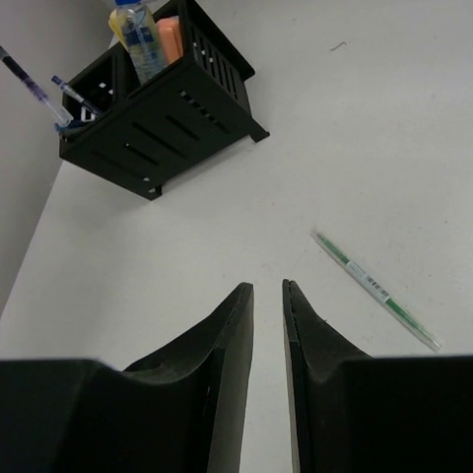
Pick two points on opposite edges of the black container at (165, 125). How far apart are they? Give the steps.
True size ≈ 21.6 cm
Edges: (89, 170), (238, 52)
Size in pixels = √((238 − 89)² + (170 − 52)²) = 190 px
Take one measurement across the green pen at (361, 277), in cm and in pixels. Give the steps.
True size ≈ 15.3 cm
Edges: (312, 231), (438, 349)
Size in pixels = √((438 − 312)² + (349 − 231)²) = 173 px
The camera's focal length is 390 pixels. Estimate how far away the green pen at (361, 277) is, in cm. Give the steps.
Distance from the camera = focal length × true size / size in pixels = 390 × 15.3 / 173 = 34.5 cm
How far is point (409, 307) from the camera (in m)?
0.317
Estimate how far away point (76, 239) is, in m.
0.573
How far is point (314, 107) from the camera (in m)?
0.424
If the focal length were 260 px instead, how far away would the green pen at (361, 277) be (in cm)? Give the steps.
Distance from the camera = focal length × true size / size in pixels = 260 × 15.3 / 173 = 23.0 cm
